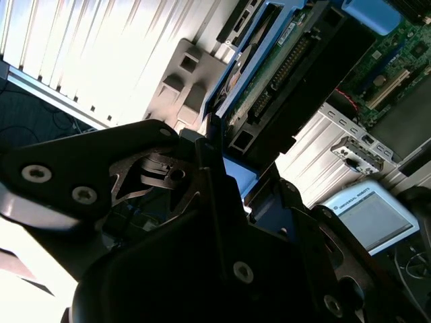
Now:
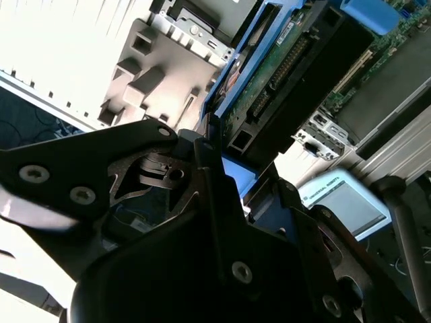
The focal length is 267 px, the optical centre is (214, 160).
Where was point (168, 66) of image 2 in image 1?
[209, 82]
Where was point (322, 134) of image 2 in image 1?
[363, 151]
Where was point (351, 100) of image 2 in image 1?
[386, 116]
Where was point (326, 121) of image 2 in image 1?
[374, 141]
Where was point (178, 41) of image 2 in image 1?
[221, 59]
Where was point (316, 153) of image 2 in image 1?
[356, 168]
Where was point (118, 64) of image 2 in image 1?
[164, 81]
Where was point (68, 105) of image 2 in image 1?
[109, 118]
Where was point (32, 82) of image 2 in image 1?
[76, 97]
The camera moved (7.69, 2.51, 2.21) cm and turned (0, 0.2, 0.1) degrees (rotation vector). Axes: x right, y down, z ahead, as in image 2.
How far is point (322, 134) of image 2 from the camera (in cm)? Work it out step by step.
Match in image 1: (363, 151)
Lens distortion: small
Corrected for the turn = (363, 151) rotated by (0, -0.2, -0.1) degrees = (362, 151)
Disparity in x = 362 − 322 = 40 px
Pixels from centre = 362 − 214 = 148 px
Depth = (focal length × move right − pixels from centre × move ahead) / disparity = (267 × 7.69 − 148 × 2.21) / 40 = (2053.23 − 327.08) / 40 = 1726.15 / 40 = 43.2 cm
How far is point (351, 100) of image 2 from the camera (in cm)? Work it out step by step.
Match in image 1: (386, 116)
Lens distortion: small
Corrected for the turn = (386, 116) rotated by (0, -0.2, -0.1) degrees = (385, 116)
Disparity in x = 385 − 351 = 34 px
Pixels from centre = 385 − 214 = 171 px
Depth = (focal length × move right − pixels from centre × move ahead) / disparity = (267 × 7.69 − 171 × 2.21) / 34 = (2053.23 − 377.91) / 34 = 1675.32 / 34 = 49.3 cm
